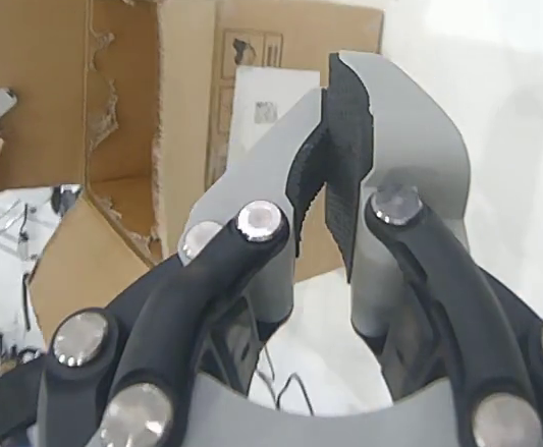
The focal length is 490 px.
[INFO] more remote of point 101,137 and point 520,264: point 101,137
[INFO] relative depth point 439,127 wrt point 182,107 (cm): -24.9
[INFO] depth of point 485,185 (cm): 33.3
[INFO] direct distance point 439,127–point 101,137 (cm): 55.8
